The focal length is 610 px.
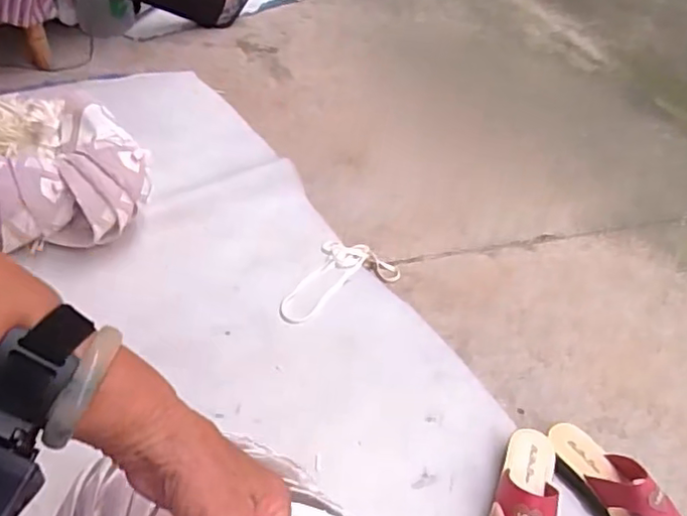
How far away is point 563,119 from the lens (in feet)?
5.836

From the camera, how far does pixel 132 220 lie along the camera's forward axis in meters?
1.115

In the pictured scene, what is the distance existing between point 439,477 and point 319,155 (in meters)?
0.898

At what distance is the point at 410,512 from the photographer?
79.1 cm

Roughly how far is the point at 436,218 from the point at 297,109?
0.536 meters

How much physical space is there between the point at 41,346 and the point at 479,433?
28.05 inches

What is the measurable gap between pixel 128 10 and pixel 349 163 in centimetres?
85.2

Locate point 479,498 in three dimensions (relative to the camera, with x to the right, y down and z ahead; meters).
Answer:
(0.182, 0.321, 0.807)

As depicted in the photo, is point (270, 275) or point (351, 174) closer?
point (270, 275)

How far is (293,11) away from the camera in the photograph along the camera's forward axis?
201.7 centimetres

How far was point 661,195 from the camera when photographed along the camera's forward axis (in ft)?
4.897

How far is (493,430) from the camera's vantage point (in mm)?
885

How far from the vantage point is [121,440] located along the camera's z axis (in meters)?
0.302

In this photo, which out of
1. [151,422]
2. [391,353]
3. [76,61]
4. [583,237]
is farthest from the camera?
[76,61]

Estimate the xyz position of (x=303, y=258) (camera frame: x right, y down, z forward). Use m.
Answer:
(-0.074, 0.001, 1.135)

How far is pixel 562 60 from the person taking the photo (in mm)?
1987

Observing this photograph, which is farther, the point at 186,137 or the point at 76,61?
the point at 76,61

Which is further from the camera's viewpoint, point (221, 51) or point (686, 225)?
point (221, 51)

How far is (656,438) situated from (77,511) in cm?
79.8

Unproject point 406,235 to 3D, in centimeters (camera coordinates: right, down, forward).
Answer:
(12.3, -4.4, 120.0)

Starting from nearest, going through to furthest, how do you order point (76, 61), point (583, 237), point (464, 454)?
point (464, 454), point (583, 237), point (76, 61)

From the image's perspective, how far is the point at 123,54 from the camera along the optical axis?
1687 millimetres

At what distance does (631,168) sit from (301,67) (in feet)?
2.986
